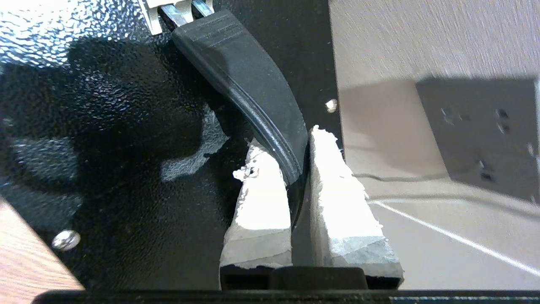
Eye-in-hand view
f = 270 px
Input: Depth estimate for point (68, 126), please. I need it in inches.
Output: approximately 4.4 inches
